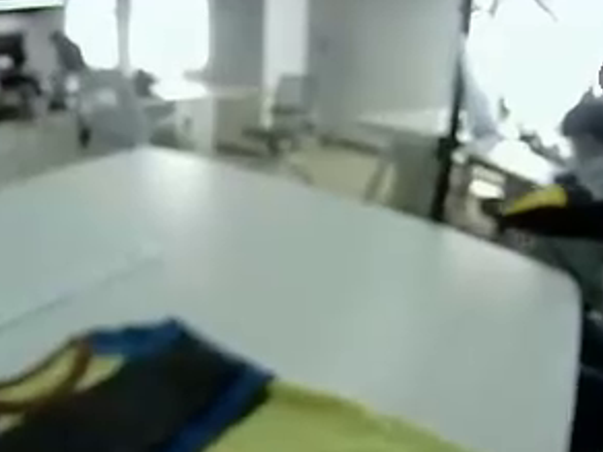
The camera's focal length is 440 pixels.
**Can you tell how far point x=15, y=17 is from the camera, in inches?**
162.4 inches

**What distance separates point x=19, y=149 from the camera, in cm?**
201.6 centimetres

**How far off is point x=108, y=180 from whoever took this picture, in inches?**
37.1 inches

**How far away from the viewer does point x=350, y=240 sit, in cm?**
73.0 centimetres

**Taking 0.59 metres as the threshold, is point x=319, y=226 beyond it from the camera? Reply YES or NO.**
YES

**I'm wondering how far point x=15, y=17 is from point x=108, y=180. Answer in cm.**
501.0 centimetres

